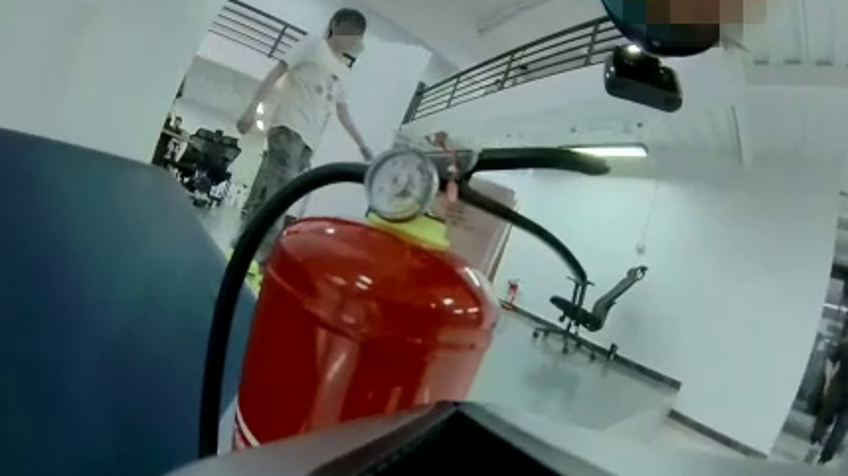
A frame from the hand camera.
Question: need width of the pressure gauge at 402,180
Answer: 3.4 cm

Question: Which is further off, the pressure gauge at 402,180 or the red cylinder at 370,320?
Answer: the pressure gauge

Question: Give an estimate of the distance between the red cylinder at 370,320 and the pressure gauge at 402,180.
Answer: 6.7 cm

